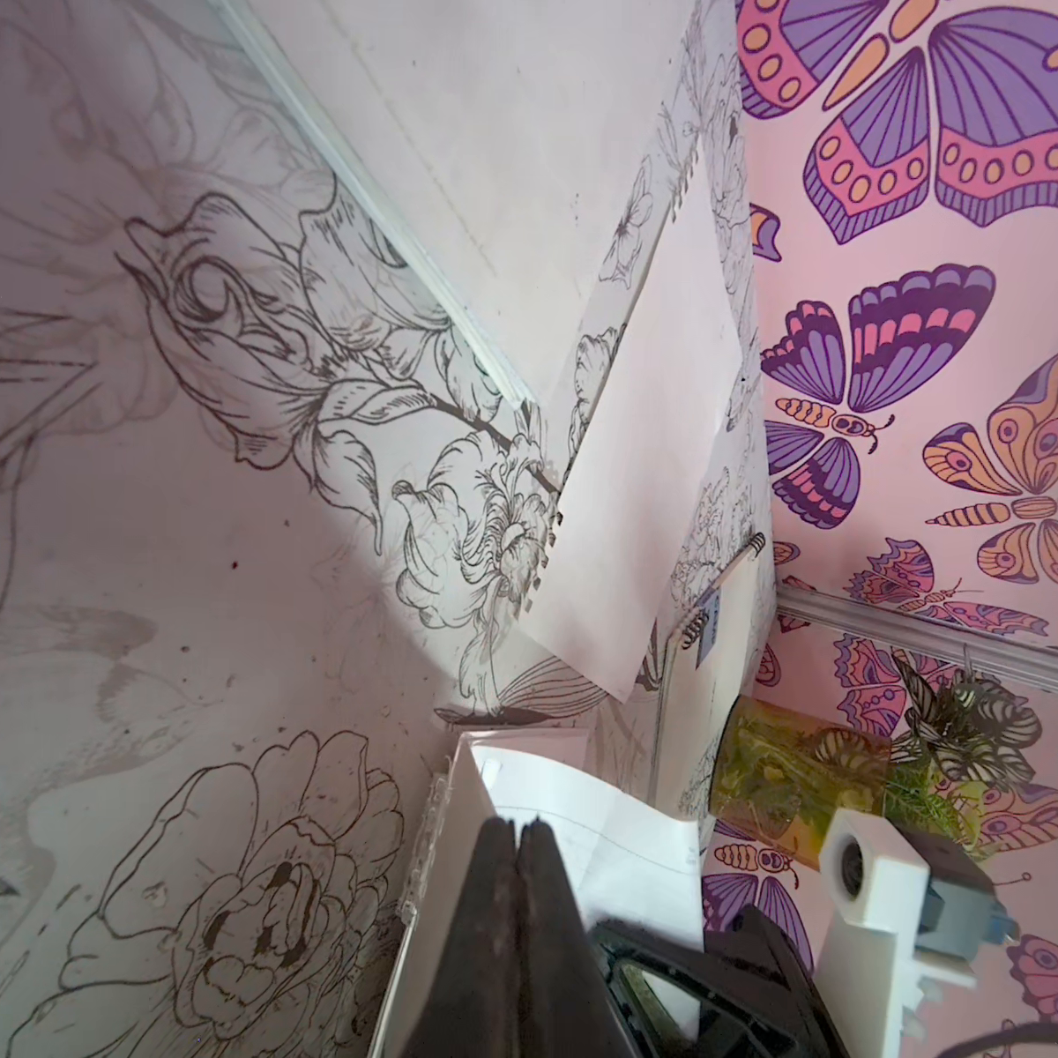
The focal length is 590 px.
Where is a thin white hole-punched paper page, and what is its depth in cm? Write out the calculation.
Pixel: (632, 487)
Opposite edges: (570, 665), (717, 246)
Size in pixels = sqrt((717 - 570)**2 + (665 - 246)**2) = 444 px
True size ~ 25.1 cm
Distance = focal length * true size / size in pixels = 590 * 25.1 / 444 = 33.4 cm
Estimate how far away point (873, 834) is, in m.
0.226
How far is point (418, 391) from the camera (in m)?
0.174
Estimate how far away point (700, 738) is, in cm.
55.6
